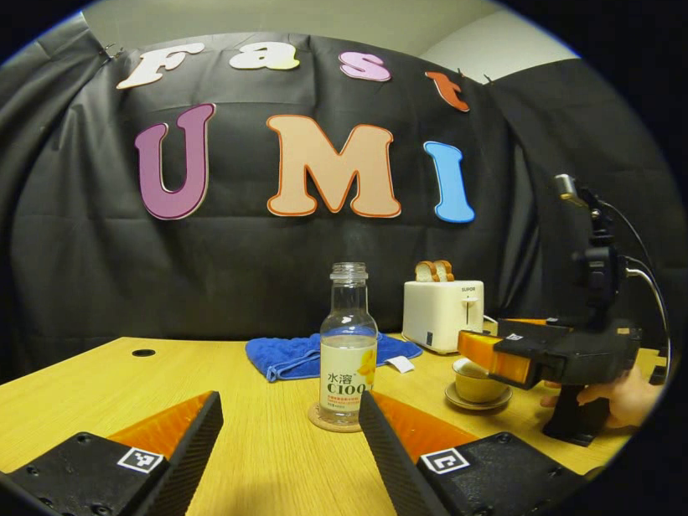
(1) the spot at (351, 358) vs the spot at (499, 179), which is further away
Solution: the spot at (499, 179)
(2) What depth does the camera see the spot at (137, 409) at? No need to be exact.
Solution: About 0.21 m from the camera.
(3) Need depth of the spot at (284, 419) from the camera. No need to be exact.
Solution: About 0.26 m from the camera.
(4) At what distance from the camera does the spot at (395, 335) appear? No need to be exact.
Solution: The depth is 0.68 m.
(5) Estimate the distance between the camera and the spot at (360, 357). No need to be exact.
Solution: Its depth is about 0.25 m.
(6) The spot at (316, 425) is how far from the camera? No need to be exact.
Solution: Its depth is about 0.24 m.
